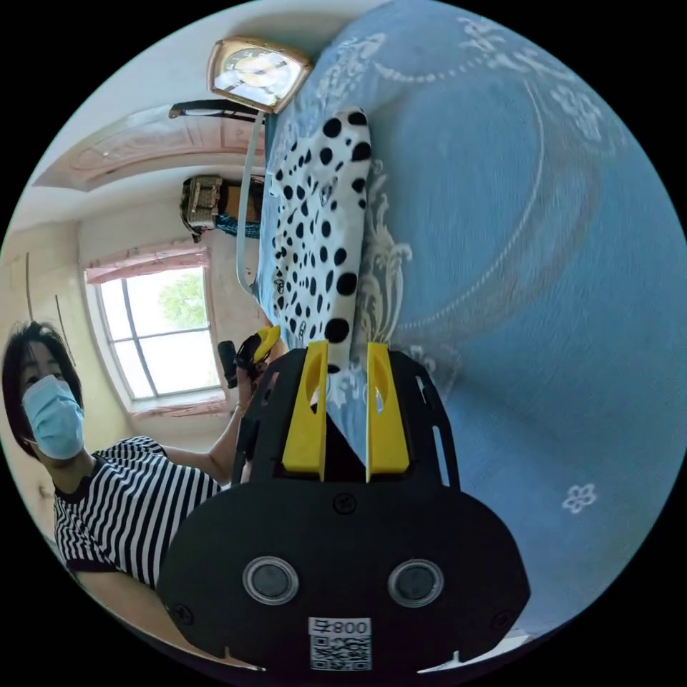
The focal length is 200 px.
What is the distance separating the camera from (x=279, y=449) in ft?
0.20

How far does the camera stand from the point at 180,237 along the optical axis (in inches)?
75.06

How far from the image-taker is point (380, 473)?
2.35 inches

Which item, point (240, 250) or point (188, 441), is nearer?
point (240, 250)

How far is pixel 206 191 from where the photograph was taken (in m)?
1.32

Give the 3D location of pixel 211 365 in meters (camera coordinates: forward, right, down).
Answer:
(3.314, -2.582, 0.296)

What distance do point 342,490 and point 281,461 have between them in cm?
2.5

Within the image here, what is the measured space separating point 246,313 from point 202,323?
817 mm

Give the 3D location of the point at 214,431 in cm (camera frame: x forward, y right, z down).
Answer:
(341.8, -274.2, 167.9)

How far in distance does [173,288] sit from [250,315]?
138.9cm

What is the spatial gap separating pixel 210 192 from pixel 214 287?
1526mm

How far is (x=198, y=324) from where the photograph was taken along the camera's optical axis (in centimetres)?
285.0

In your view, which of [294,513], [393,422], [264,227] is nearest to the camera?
[294,513]

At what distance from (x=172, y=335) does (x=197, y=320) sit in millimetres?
582

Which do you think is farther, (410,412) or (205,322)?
(205,322)

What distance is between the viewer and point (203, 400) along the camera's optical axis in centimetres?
330.6

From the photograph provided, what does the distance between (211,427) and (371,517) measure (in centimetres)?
460.8

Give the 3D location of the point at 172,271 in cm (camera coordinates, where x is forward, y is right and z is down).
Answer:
(221.0, -262.6, -117.5)

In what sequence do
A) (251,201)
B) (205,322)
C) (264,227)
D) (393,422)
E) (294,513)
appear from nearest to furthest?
(294,513), (393,422), (264,227), (251,201), (205,322)

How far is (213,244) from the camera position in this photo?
7.398 feet

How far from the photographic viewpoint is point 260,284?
0.78 meters

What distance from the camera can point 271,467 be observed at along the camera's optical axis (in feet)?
0.19

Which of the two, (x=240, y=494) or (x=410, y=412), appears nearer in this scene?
(x=240, y=494)
